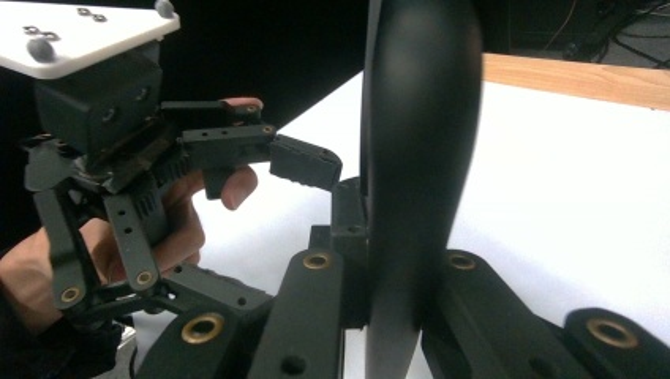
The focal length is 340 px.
Q1. Looking at this photo, what's the depth of point <305, 209> in metres? Answer in a sentence.
A1. Measured from the camera, point <305, 209> is 0.387 meters away.

Q2. What is the distance between the camera and point <381, 313> in metres? Answer in a sentence.
A2. From where the picture was taken, point <381, 313> is about 0.069 meters away.

Q3. From the camera, how far is point <171, 117> in metres? Answer in a sentence.
A3. Relative to the camera, point <171, 117> sits at a depth of 0.183 meters.

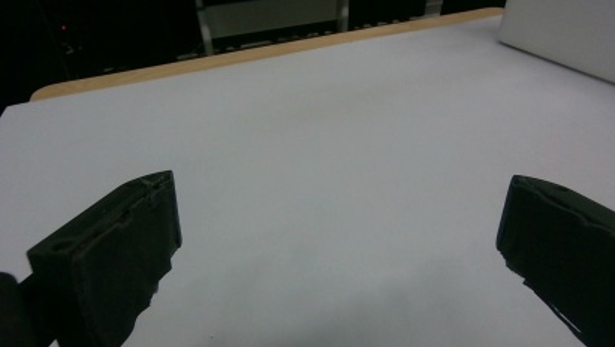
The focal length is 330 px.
Q4. Looking at this photo, what's the depth of point <35, 189> in metres? Answer in a sentence.
A4. Measured from the camera, point <35, 189> is 0.228 meters away.

Q5. What is the distance between the camera and point <171, 305> in metres? Answer in a sentence.
A5. From where the picture was taken, point <171, 305> is about 0.161 meters away.

Q6. From the camera, how far is point <226, 117> in metres? Answer in a sentence.
A6. Relative to the camera, point <226, 117> sits at a depth of 0.299 meters.

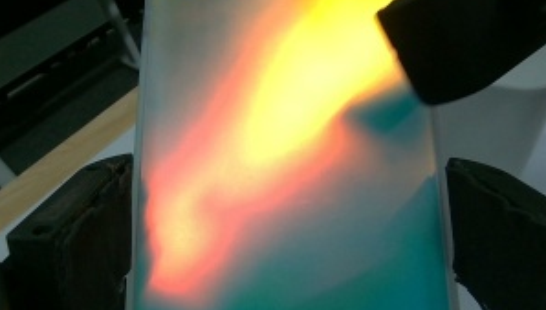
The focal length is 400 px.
Q7. Looking at this photo, what's the depth of point <136, 276> in metres? Answer in a sentence.
A7. Measured from the camera, point <136, 276> is 0.080 meters away.

Q8. What is the distance between the camera and point <105, 290> in metres? Answer in a sentence.
A8. From where the picture was taken, point <105, 290> is about 0.073 meters away.

Q9. From the camera, how far is point <92, 132> in metres? Answer in a sentence.
A9. Relative to the camera, point <92, 132> sits at a depth of 0.477 meters.

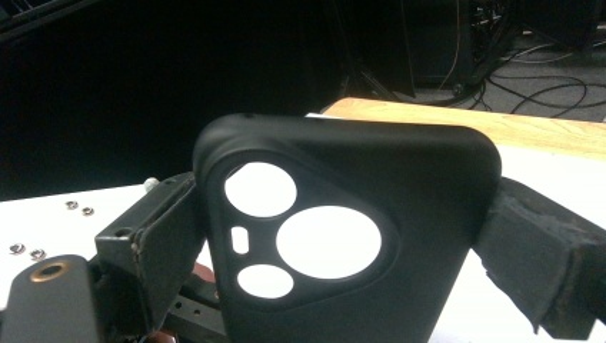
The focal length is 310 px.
Q10. Looking at this photo, what's the depth of point <273, 195> in metres? Answer in a sentence.
A10. Measured from the camera, point <273, 195> is 0.077 meters away.

Q11. What is the distance between the camera and point <265, 105> in metres? Answer in a sentence.
A11. From where the picture was taken, point <265, 105> is about 1.282 meters away.

Q12. From the camera, how far is point <46, 126> in metres? Answer in a sentence.
A12. Relative to the camera, point <46, 126> sits at a depth of 0.755 meters.

